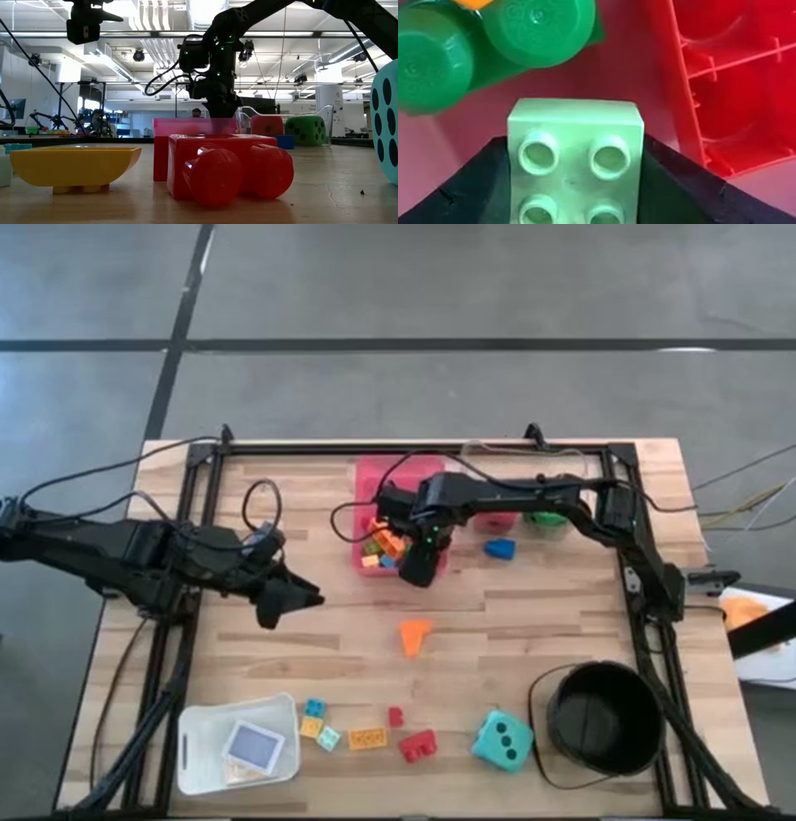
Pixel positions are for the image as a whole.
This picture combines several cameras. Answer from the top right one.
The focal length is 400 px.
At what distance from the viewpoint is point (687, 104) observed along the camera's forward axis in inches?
4.22

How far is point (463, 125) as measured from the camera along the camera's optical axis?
5.39 inches

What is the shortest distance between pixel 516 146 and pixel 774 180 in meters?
0.113

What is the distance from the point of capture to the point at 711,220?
6.9cm

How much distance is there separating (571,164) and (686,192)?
2.8 cm

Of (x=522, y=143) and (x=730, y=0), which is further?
(x=730, y=0)

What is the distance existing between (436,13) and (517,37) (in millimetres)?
21

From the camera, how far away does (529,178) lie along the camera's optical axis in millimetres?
95

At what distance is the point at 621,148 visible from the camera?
0.092 meters

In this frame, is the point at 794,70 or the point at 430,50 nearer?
the point at 430,50

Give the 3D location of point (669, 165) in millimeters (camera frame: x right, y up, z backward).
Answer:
(15, -12, -91)

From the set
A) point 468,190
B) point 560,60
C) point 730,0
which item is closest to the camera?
point 468,190

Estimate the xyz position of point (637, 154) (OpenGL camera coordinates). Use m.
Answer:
(0.009, -0.010, -0.098)

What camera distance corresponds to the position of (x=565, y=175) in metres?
0.095

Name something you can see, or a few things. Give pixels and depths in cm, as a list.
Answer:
- pale green four-stud brick (576, 184): 9.6 cm
- upturned red brick (742, 44): 12.3 cm
- dark green brick (475, 44): 9.4 cm

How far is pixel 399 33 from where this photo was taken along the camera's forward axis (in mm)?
86

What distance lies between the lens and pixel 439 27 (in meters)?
0.088

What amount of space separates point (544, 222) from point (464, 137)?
0.181 ft
